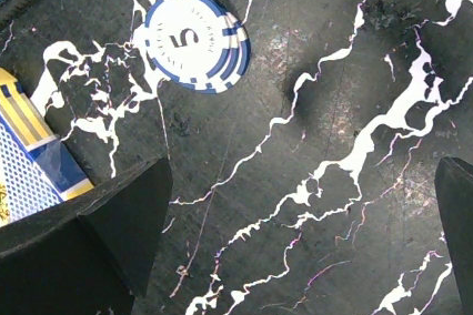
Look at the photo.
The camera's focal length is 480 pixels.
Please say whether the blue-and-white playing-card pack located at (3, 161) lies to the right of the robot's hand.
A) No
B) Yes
A)
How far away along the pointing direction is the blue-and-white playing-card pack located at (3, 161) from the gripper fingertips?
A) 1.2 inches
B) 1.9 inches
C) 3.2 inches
B)
